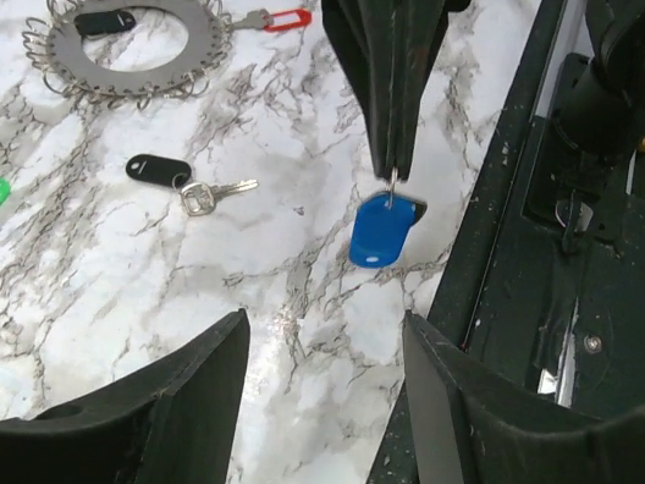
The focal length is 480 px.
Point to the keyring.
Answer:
(183, 65)

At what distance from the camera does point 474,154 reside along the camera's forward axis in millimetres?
377

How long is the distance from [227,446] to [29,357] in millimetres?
214

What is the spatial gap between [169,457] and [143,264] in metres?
0.25

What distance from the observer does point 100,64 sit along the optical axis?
1.325 feet

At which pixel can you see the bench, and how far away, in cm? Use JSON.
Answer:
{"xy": [97, 286], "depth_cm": 30.2}

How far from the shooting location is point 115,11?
0.43m

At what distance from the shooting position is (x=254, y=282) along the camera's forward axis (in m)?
0.31

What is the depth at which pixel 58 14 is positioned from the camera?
0.43m

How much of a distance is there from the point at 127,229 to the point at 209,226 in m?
0.05

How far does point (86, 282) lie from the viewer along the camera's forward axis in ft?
0.99

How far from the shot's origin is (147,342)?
0.28 meters

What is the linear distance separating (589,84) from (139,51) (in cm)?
35.6

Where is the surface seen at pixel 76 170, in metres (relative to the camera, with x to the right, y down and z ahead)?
(-0.173, -0.050, 0.347)

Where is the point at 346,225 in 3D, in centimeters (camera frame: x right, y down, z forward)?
(1.7, -1.1, 33.5)

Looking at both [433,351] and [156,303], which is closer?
[433,351]

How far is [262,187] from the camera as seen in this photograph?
34.8 centimetres

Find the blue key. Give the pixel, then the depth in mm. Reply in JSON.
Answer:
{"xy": [382, 230], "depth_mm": 184}

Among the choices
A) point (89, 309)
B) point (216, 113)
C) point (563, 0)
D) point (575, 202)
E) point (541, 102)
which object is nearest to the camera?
point (89, 309)

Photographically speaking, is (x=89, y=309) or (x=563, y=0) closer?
(x=89, y=309)
